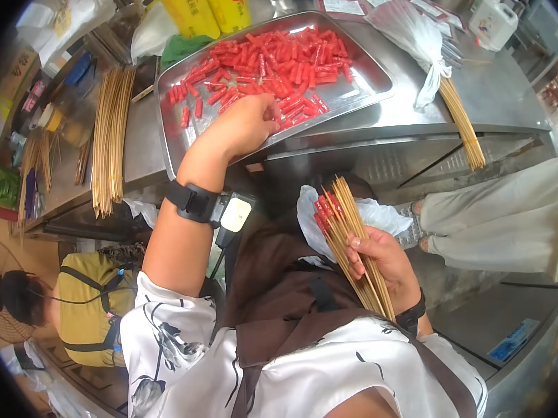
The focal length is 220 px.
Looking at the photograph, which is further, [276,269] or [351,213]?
[276,269]

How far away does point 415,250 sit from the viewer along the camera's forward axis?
98.2 centimetres

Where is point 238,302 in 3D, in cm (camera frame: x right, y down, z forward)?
(-8.4, 19.0, 40.1)

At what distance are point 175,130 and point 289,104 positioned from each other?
0.664ft

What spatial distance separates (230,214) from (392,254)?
22.2 centimetres

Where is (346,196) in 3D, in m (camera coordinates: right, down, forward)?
(0.102, -0.019, 0.314)

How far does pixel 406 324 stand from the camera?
0.237m

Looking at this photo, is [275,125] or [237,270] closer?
[275,125]

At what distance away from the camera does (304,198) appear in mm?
454

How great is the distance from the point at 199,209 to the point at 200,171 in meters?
0.040

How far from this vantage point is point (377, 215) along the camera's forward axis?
0.388 metres

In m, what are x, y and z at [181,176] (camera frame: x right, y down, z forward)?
(-0.106, -0.035, 0.216)

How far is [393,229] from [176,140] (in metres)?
0.447

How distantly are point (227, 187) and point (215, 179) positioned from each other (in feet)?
1.156

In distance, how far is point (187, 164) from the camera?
21.6 centimetres

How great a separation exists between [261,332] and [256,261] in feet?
0.721

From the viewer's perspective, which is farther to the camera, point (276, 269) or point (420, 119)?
point (276, 269)

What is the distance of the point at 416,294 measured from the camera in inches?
10.60

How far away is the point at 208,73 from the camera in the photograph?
360 millimetres

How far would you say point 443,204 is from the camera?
0.812 metres

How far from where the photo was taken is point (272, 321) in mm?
249
